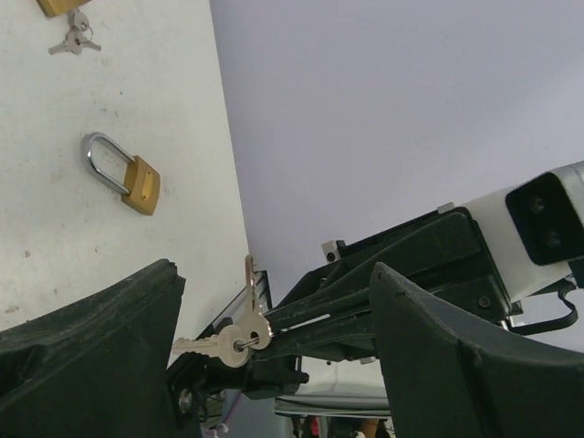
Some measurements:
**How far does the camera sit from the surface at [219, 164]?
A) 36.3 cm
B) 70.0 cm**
B

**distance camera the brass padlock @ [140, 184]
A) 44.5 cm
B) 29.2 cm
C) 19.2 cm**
A

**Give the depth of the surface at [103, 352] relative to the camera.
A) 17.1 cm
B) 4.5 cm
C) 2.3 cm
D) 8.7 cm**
D

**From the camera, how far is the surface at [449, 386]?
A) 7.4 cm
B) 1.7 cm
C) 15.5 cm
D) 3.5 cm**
A

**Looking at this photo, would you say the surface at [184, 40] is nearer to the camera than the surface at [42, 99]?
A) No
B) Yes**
A

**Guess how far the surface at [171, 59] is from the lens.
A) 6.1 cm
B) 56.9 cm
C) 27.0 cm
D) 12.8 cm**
B

